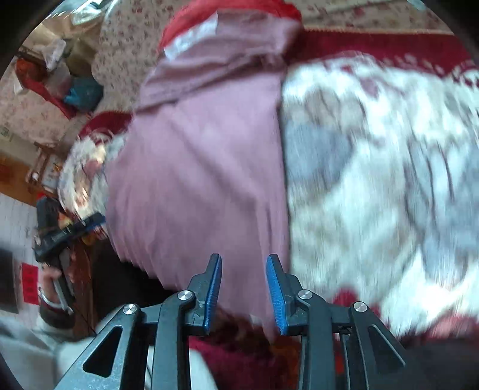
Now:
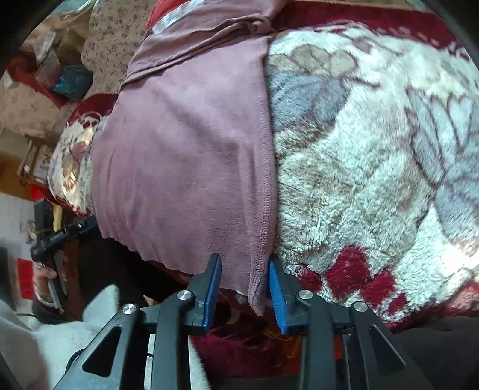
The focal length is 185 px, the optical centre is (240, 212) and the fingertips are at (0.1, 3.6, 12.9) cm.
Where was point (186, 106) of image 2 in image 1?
[205, 149]
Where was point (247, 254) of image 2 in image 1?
[262, 290]
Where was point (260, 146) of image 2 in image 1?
[275, 202]
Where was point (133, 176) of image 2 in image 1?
[152, 210]
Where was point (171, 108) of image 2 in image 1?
[190, 147]
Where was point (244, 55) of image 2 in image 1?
[259, 101]
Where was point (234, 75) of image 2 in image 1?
[252, 124]
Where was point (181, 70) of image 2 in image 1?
[196, 104]
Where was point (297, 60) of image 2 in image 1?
[309, 108]
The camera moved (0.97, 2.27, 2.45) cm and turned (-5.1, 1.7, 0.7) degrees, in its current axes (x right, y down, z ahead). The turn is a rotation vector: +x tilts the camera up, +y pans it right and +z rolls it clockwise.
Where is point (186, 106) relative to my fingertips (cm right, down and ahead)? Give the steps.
Match in image 1: (205, 149)
Lens distortion: too large to triangulate
Depth by eye ≈ 16.1 cm
Right of the camera ≈ -5.5 cm
Down from the camera ≈ -10.7 cm
Offset = (right, down, depth) - fingertips = (-5.5, -10.7, 16.1) - (0.1, 3.6, 12.9) = (-5.6, -14.3, 3.2) cm
Is that point where the fingertips would close? no
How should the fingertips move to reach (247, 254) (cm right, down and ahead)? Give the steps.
Match in image 1: (262, 290)
Lens distortion: too large to triangulate
Depth by eye ≈ 12.1 cm
Right of the camera = (x - centre x) * depth / focal length = (247 - 240) * 12.1 / 185 = 0.5 cm
Down from the camera = (y - centre y) * depth / focal length = (254 - 212) * 12.1 / 185 = 2.7 cm
Offset = (right, down, depth) - fingertips = (0.5, 2.7, 12.1) - (0.1, 3.6, 12.9) = (0.4, -0.9, -0.8) cm
Is that point where the fingertips would close? maybe
